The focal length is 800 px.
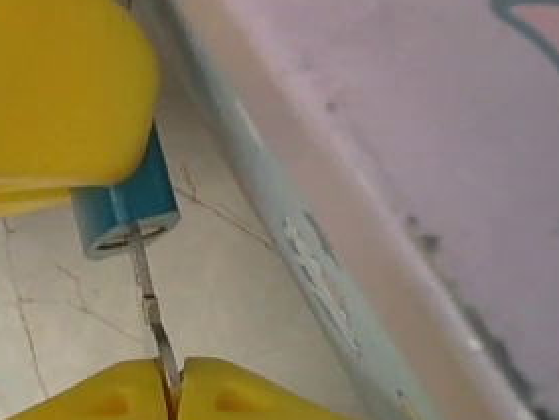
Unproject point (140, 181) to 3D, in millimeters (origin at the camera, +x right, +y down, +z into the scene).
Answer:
(-15, -3, 87)

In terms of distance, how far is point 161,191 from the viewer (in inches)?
3.48

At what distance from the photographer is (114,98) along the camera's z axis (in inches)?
3.14

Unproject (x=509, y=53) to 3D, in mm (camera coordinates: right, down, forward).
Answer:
(16, -11, 58)

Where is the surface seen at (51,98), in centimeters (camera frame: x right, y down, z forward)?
(-2.1, -1.0, 7.2)

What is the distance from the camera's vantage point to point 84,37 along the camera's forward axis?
0.245 feet

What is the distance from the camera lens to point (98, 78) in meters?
0.077

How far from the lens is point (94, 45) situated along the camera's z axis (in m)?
0.076

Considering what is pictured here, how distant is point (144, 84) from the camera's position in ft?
0.275

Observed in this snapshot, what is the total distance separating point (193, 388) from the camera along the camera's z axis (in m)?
0.085

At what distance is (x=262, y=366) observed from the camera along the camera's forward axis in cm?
14.0

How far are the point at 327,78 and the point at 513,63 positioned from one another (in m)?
0.013

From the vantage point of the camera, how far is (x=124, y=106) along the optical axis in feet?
0.266
